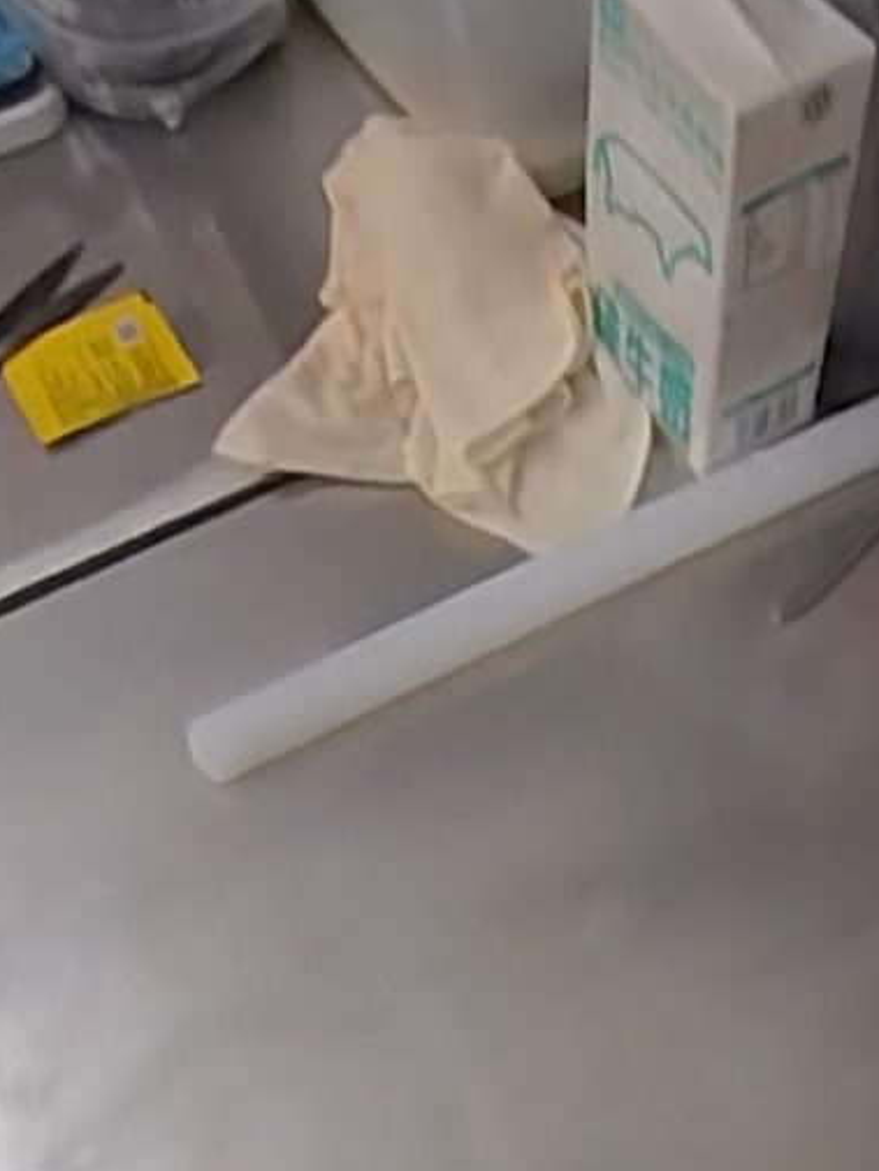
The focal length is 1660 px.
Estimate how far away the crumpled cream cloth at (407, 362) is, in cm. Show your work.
Edge pixels: (254, 392), (631, 509)
Actual size ≈ 16.9 cm
Size in pixels = √((631 − 254)² + (509 − 392)²) = 395 px
Depth = focal length × actual size ÷ size in pixels = 1660 × 16.9 ÷ 395 = 71.0 cm
